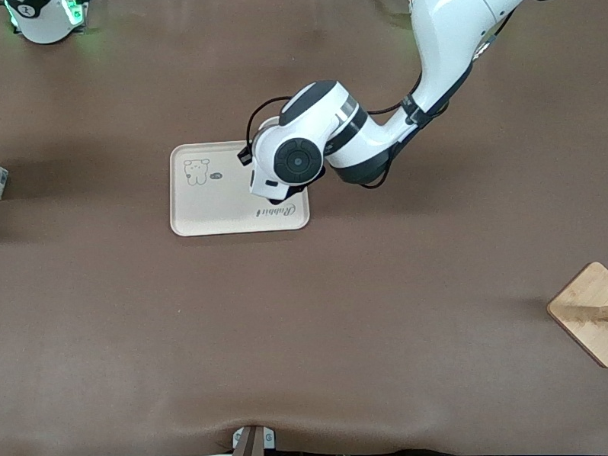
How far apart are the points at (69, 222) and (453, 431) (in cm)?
89.3
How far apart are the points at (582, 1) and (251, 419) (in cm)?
131.3
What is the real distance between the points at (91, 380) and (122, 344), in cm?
9.0
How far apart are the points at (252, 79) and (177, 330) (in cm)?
61.5
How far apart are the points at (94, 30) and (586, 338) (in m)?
1.316
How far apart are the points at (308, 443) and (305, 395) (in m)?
0.084
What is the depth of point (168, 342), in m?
1.024
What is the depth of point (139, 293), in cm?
106.0
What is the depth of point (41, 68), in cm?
126.4
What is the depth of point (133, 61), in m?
1.262
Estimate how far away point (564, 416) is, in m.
0.957
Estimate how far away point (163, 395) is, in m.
0.988
